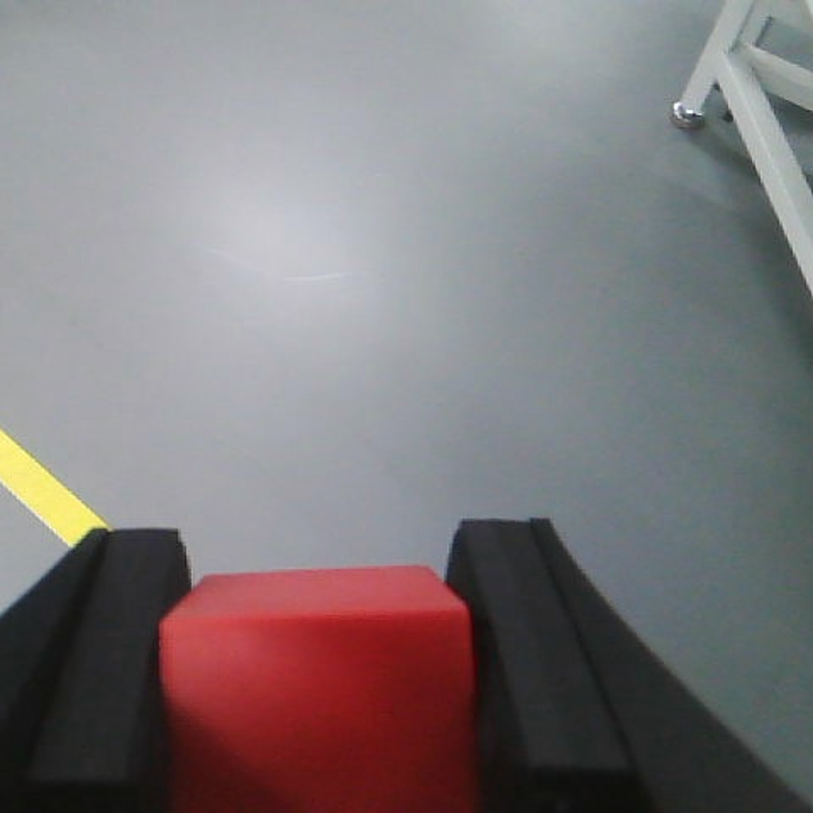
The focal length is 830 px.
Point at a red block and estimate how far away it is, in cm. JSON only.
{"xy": [317, 686], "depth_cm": 9.5}
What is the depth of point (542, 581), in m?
0.10
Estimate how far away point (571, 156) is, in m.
1.56
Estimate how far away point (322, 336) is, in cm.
134.7
